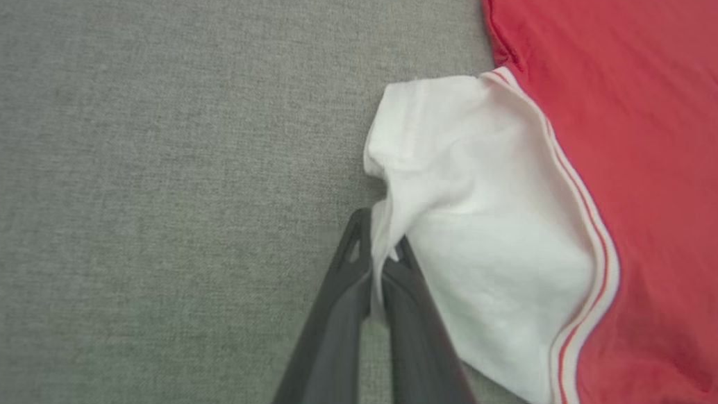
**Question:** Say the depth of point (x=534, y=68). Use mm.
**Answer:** I'd say 180 mm.

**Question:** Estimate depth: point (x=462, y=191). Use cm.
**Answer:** Point (x=462, y=191) sits about 13.6 cm away.

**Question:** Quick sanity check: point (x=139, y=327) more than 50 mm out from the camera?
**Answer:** yes

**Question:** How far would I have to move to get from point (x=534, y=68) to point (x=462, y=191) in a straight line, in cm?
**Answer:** They're about 9.7 cm apart.

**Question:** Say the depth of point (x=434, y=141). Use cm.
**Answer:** 14.7 cm from the camera.

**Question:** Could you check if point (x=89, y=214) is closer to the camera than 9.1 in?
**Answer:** yes

